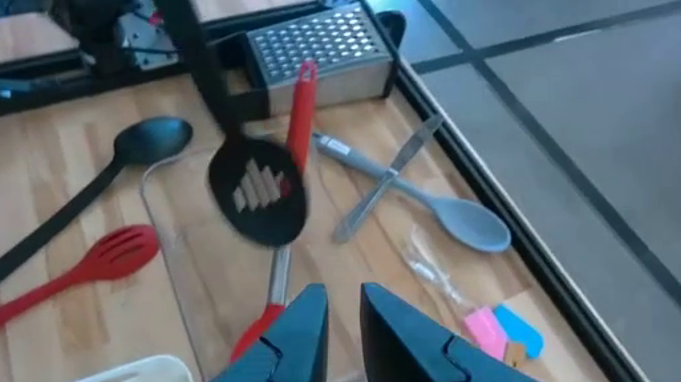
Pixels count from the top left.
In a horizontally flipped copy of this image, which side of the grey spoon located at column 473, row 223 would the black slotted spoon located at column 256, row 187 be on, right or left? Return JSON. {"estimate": "right"}
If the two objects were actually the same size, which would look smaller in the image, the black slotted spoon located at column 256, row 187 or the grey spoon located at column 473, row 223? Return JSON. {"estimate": "the grey spoon"}
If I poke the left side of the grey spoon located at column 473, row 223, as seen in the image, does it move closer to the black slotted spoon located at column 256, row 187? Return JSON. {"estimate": "no"}
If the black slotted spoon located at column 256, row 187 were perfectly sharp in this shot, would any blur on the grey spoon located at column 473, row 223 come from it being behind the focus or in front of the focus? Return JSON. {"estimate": "behind the focus"}
